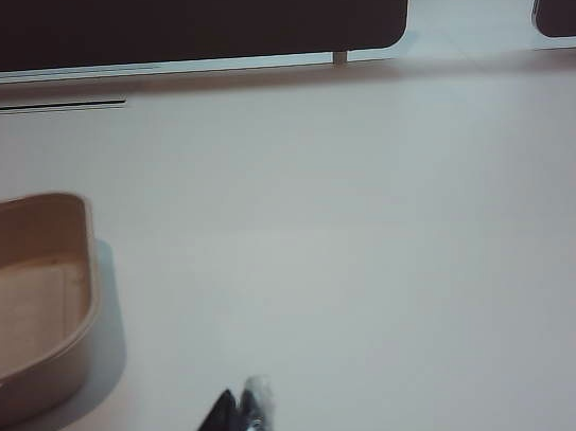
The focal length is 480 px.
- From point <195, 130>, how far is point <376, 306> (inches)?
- Roughly 14.2 in
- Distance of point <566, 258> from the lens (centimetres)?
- Roughly 34.4 cm
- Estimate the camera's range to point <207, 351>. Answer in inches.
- Roughly 11.4 in
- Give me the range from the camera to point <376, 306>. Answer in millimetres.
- Roughly 314 mm
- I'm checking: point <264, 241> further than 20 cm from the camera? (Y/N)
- Y
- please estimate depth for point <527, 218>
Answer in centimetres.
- Roughly 38.9 cm
